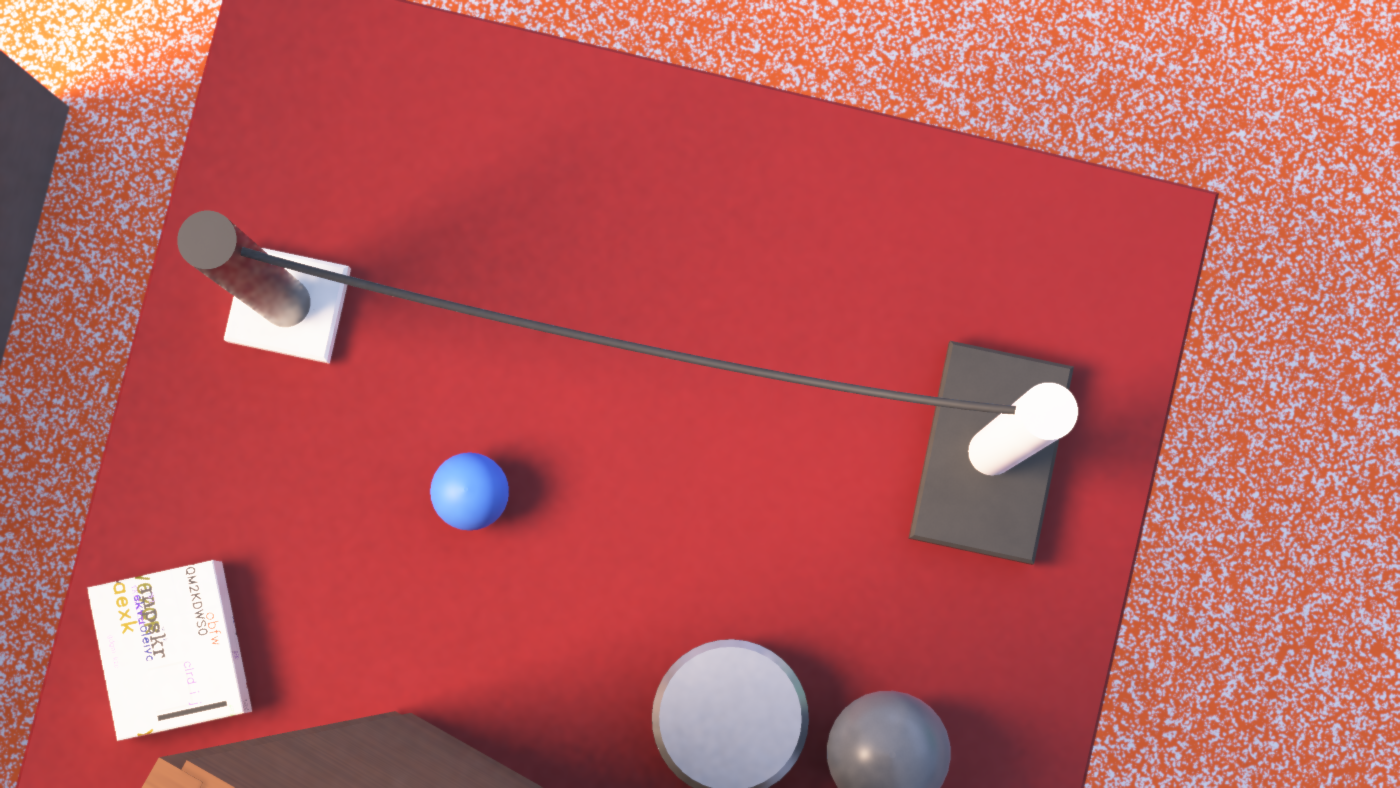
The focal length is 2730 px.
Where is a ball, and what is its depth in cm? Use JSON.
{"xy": [469, 491], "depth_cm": 148.0}
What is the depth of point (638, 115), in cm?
154.2
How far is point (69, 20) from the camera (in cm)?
239.5
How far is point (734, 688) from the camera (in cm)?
147.7
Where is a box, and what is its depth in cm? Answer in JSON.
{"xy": [169, 649], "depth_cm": 148.8}
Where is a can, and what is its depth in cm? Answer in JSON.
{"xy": [730, 716], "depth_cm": 147.6}
